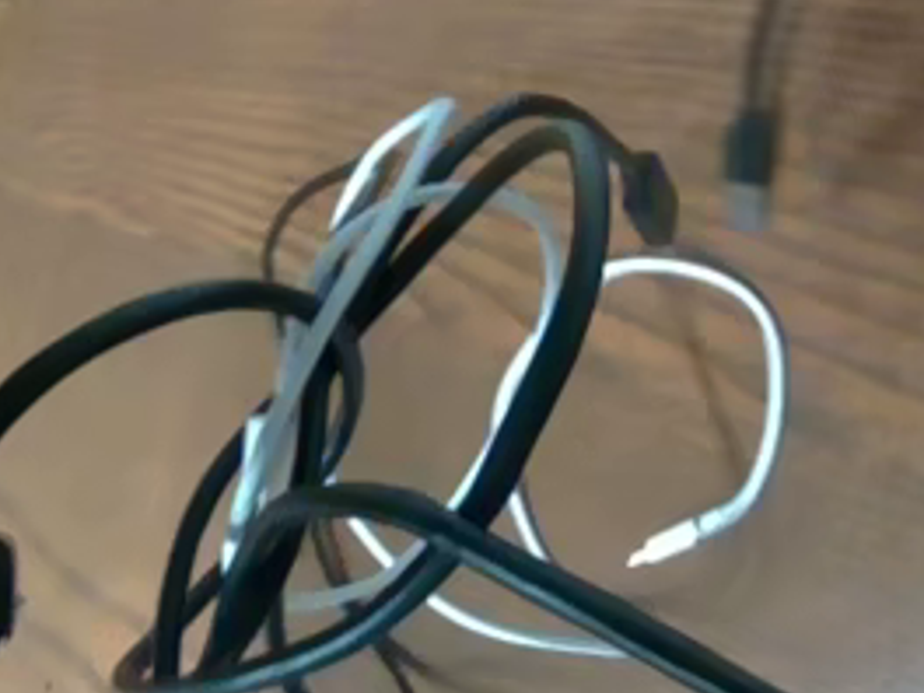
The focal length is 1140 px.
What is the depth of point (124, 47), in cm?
65.5
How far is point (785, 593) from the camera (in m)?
0.325
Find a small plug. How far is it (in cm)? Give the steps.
Position in the image: (747, 155)
Edge pixels: (750, 110), (750, 229)
Span in pixels = 229 − 110 = 119 px
Real span ≈ 3.7 cm
Depth = focal length × real span / span in pixels = 1140 × 3.7 / 119 = 35.4 cm
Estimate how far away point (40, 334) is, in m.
0.701
